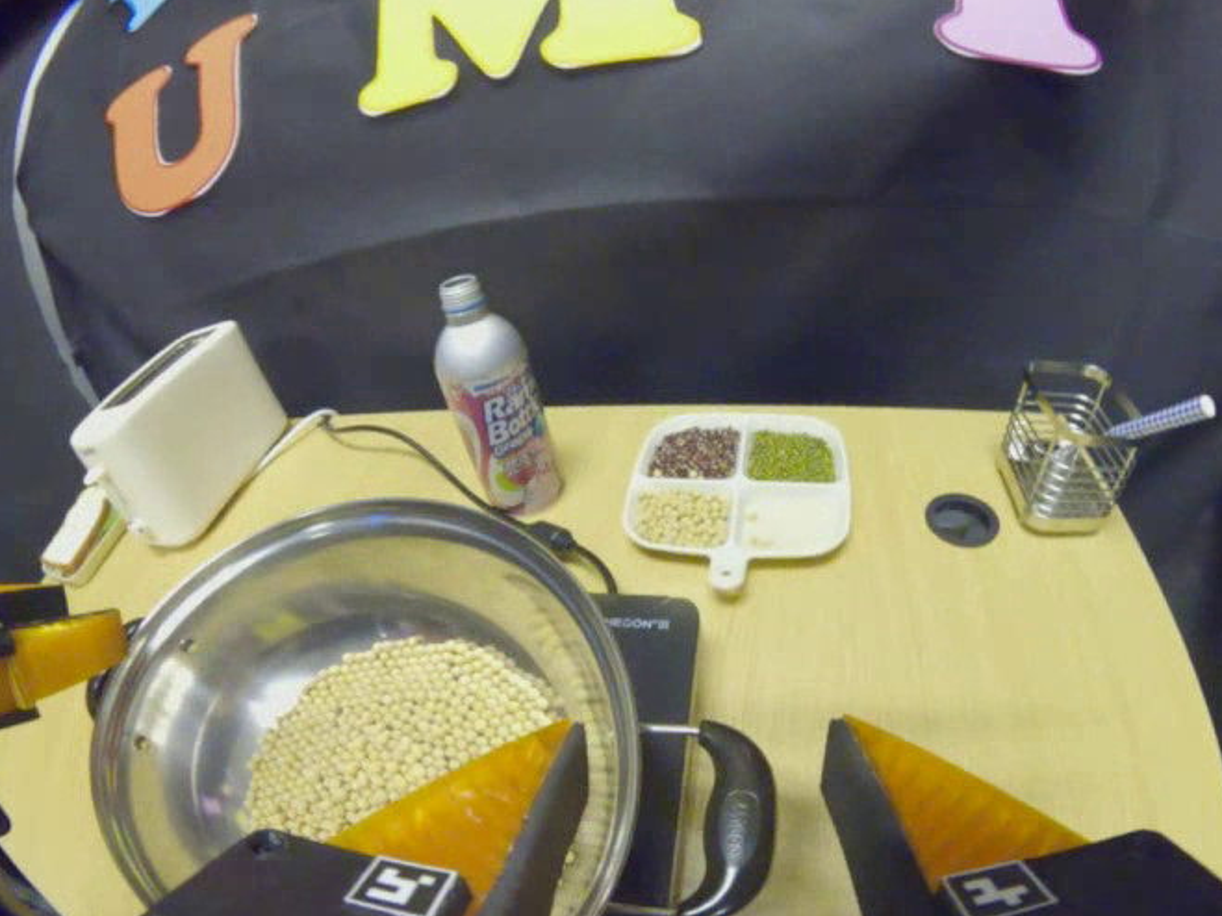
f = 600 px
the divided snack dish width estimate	15.8 cm
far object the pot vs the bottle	the bottle
